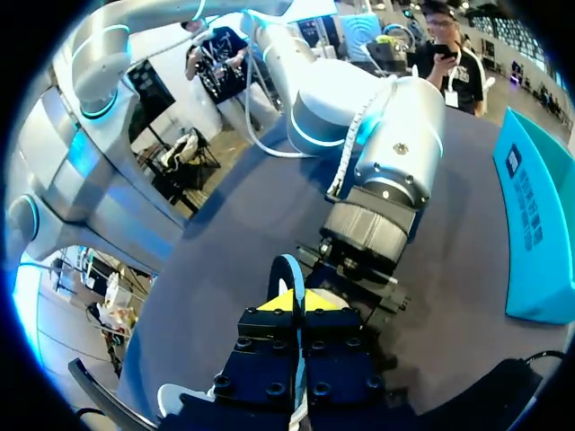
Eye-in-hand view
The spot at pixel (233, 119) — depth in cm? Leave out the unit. 138.0
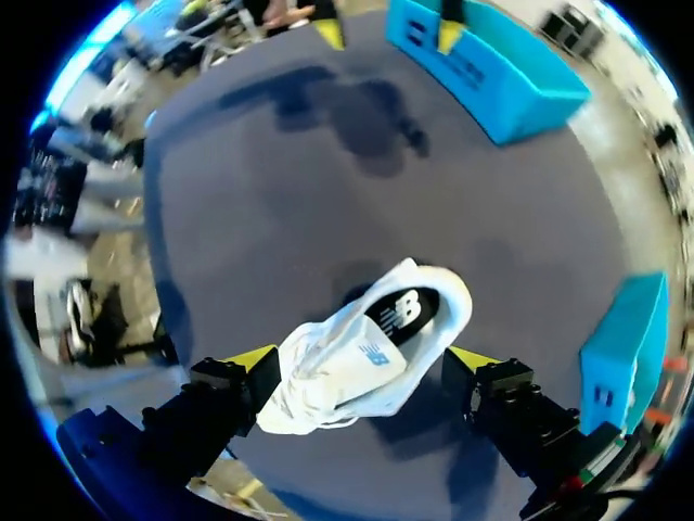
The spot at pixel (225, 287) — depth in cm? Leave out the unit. 28.2
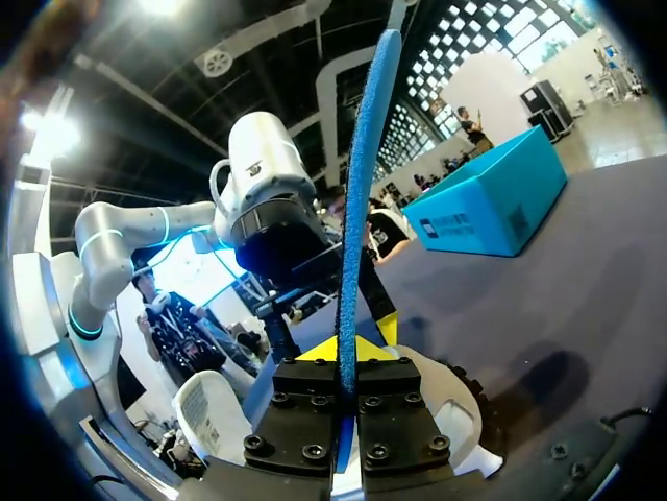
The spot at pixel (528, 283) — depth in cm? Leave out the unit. 21.0
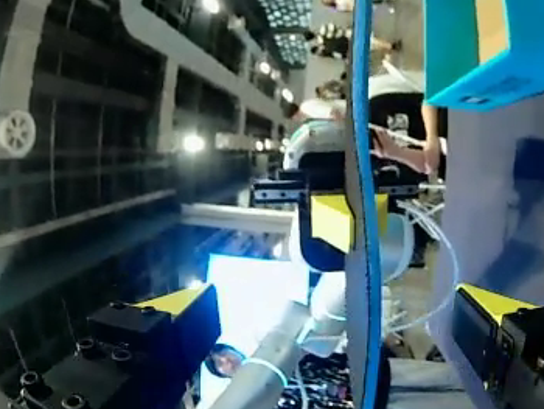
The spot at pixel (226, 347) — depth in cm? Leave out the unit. 196.1
